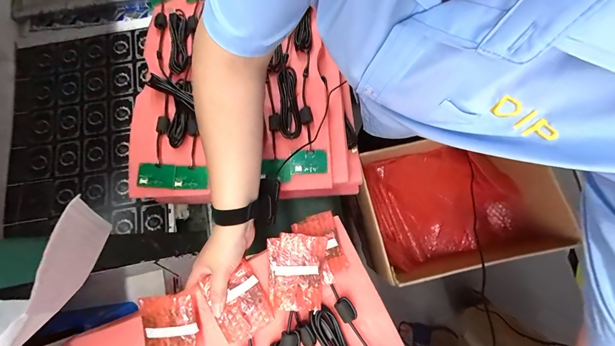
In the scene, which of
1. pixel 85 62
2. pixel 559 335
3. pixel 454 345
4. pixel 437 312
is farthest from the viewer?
pixel 437 312

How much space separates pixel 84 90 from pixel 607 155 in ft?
3.11

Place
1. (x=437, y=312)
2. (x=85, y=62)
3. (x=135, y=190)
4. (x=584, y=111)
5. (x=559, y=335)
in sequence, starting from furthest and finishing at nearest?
1. (x=437, y=312)
2. (x=559, y=335)
3. (x=85, y=62)
4. (x=135, y=190)
5. (x=584, y=111)

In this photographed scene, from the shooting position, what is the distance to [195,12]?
0.61 meters

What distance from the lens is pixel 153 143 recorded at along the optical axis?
1.737 feet

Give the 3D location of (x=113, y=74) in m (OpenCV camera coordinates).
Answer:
(-0.505, -0.254, 0.716)

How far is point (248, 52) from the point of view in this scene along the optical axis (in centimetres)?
30.4

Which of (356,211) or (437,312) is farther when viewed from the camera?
(437,312)

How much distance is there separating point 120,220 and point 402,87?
0.66 m

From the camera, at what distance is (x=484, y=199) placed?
0.70 metres

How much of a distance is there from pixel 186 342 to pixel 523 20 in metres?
0.46

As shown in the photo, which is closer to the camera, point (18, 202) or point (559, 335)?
point (18, 202)

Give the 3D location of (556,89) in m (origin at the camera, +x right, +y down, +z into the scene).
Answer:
(0.172, -0.058, 0.191)

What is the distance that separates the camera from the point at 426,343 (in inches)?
45.71

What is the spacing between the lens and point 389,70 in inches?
10.06

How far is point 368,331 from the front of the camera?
0.42 meters

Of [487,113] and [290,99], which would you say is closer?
[487,113]

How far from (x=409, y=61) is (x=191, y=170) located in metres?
0.43

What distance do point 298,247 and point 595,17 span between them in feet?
1.17

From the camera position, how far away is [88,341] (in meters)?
0.37

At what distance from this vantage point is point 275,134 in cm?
54.4

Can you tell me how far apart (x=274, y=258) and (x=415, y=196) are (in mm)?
506

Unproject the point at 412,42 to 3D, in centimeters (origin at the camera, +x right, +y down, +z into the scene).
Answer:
(8.6, -10.7, 22.7)
